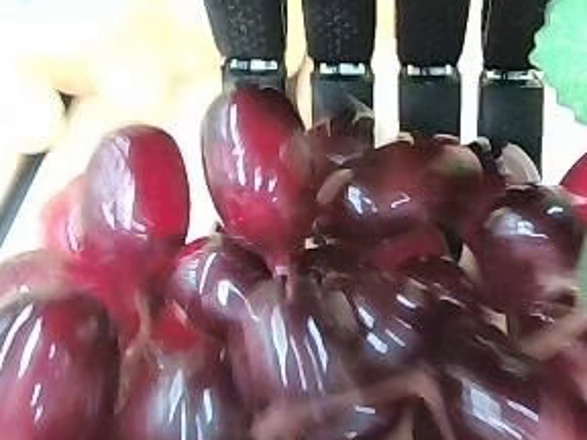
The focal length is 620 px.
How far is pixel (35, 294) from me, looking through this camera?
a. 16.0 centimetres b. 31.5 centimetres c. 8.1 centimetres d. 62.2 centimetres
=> c.
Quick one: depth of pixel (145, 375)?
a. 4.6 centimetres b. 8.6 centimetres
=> b.
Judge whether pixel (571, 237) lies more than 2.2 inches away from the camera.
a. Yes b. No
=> a.
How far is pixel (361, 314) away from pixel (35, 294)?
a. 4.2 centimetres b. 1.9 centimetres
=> a.
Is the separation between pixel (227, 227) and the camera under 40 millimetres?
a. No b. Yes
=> a.
